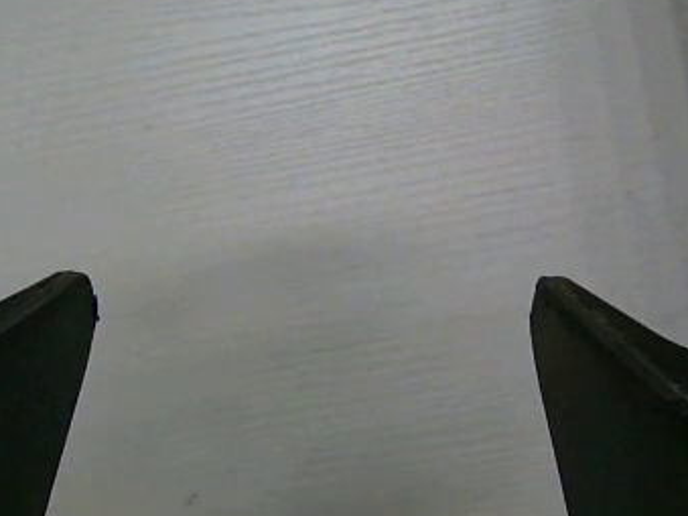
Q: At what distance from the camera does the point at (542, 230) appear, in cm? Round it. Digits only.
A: 29
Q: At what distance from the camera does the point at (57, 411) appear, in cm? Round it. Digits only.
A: 14
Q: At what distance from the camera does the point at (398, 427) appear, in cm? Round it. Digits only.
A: 28
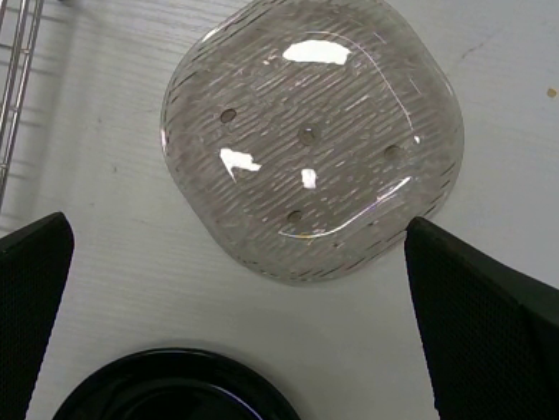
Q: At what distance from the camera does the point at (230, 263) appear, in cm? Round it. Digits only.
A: 31
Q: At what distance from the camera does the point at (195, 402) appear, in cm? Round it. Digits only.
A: 31
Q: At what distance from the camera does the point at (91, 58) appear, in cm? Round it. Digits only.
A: 30
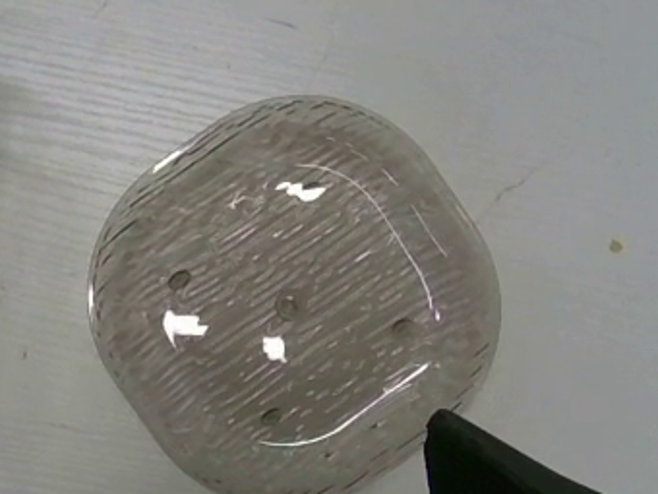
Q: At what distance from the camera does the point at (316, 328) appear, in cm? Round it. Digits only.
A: 30
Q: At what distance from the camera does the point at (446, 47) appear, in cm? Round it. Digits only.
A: 32
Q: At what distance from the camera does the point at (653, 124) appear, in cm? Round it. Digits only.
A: 33
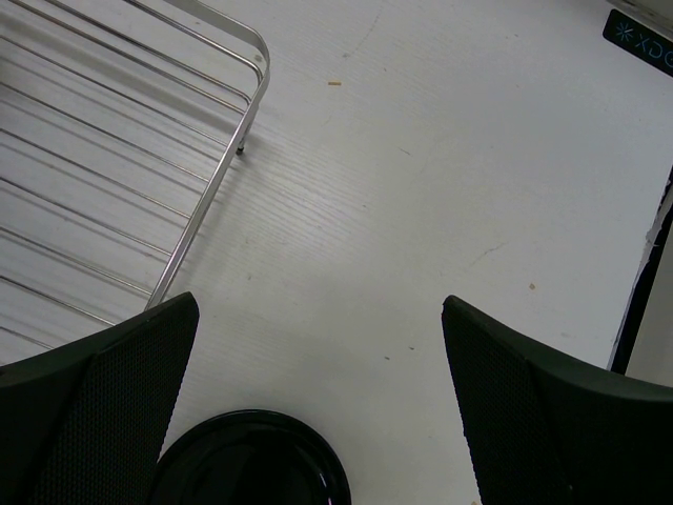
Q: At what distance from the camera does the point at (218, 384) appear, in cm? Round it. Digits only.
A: 31
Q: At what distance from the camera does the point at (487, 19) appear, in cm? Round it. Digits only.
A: 37
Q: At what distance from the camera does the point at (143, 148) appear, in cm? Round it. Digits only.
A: 32
